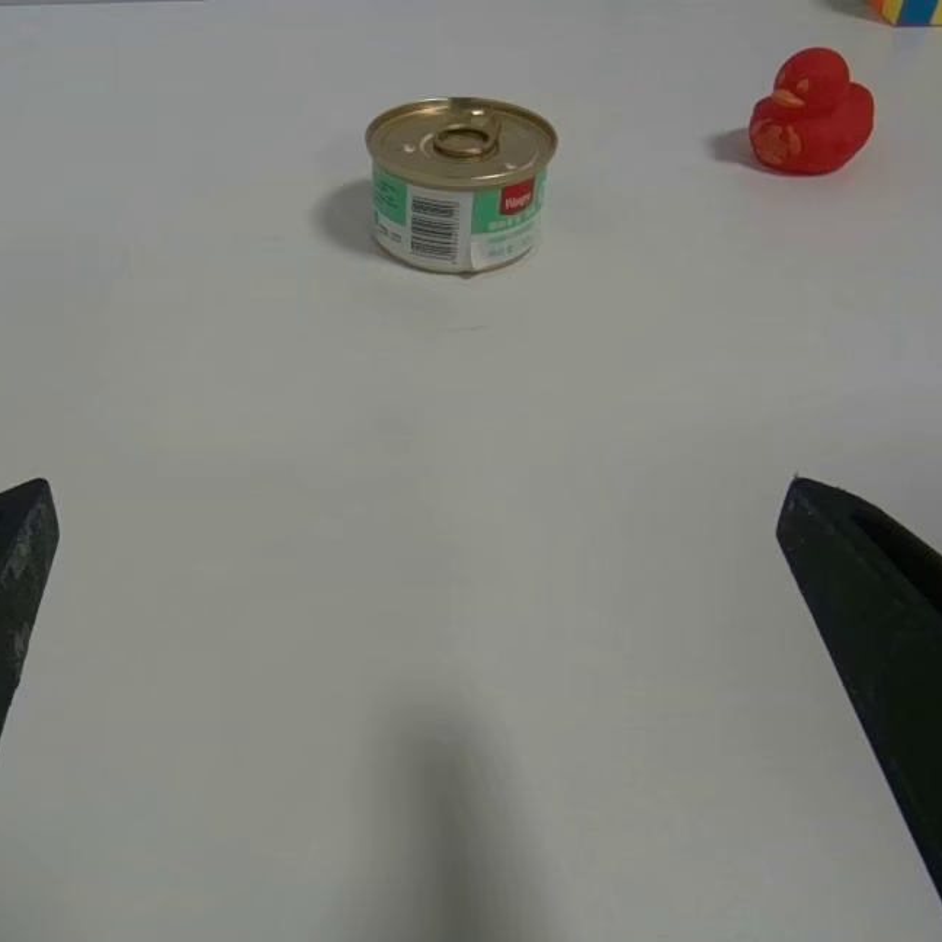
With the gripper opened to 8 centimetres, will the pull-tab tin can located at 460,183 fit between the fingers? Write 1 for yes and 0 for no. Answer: 1
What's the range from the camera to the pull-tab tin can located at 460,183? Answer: 31.5 centimetres.
